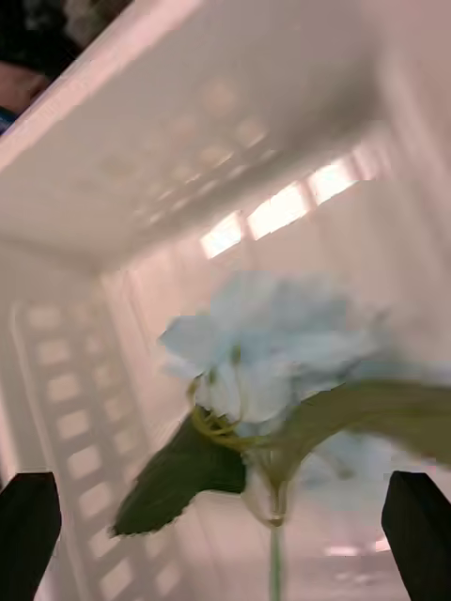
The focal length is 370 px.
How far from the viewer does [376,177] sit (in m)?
0.227

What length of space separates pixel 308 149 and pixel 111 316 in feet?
0.678

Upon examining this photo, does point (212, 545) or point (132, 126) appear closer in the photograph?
point (132, 126)

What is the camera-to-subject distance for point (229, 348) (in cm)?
27.3

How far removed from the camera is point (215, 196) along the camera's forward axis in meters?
0.274

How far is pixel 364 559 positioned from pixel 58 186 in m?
0.309

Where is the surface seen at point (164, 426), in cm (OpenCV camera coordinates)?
(-4.8, 10.3, 30.1)

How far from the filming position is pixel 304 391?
246mm

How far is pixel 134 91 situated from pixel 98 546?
27.8 centimetres

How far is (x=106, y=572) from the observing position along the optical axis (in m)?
0.240

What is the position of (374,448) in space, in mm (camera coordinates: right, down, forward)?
(94, 92, 228)

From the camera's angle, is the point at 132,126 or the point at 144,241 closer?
the point at 132,126

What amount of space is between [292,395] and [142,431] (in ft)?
0.437

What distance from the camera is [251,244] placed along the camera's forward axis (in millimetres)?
264

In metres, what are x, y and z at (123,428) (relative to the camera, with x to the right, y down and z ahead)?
(-0.079, 0.101, 0.291)

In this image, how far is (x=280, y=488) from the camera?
25.9 centimetres

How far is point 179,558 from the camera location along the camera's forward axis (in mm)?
288

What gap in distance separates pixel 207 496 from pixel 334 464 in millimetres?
107

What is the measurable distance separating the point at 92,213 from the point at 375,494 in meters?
0.268

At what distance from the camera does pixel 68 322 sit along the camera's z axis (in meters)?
0.286

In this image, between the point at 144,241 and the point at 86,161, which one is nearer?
the point at 86,161
